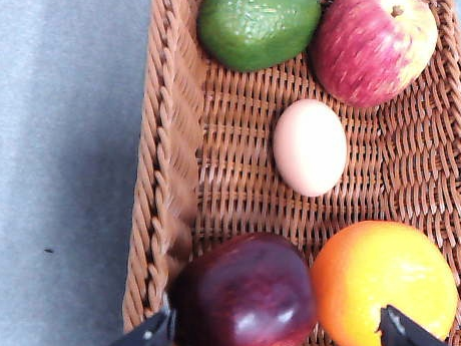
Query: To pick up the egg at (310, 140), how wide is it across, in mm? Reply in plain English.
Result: To grasp the egg at (310, 140), the gripper must open about 43 mm.
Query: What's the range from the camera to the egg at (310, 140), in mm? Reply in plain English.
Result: The distance from the camera to the egg at (310, 140) is 259 mm.
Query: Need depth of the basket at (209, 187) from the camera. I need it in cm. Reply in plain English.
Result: In this image, the depth of the basket at (209, 187) is roughly 26.8 cm.
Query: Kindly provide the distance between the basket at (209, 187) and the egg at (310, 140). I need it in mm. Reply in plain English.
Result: Between the basket at (209, 187) and the egg at (310, 140), the distance is 65 mm.
